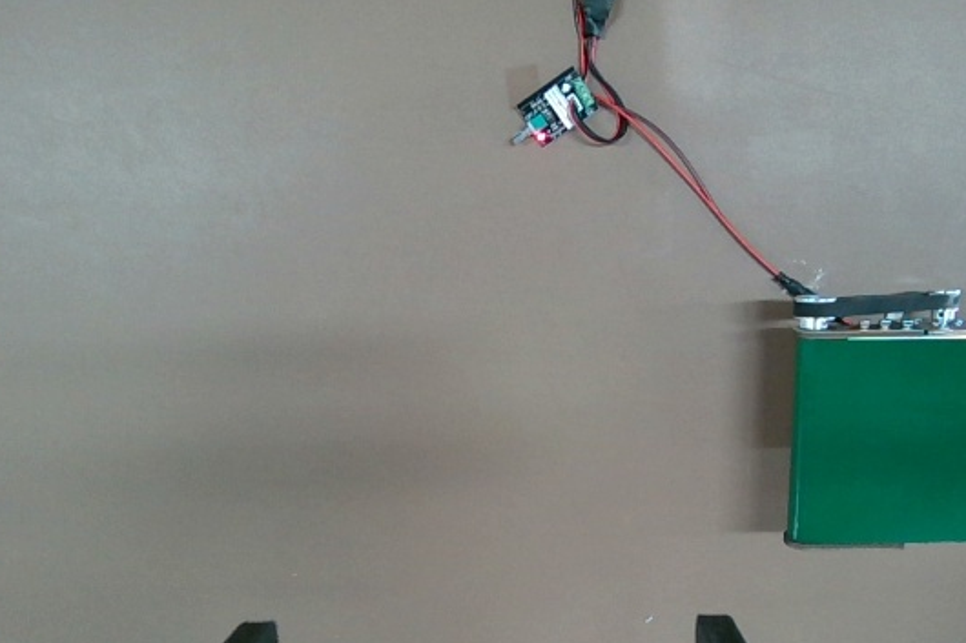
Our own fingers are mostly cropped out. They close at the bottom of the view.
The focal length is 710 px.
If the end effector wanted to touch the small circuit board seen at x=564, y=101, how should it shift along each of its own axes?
right 29 mm, up 223 mm and forward 360 mm
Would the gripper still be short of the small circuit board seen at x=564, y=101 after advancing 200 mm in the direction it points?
yes
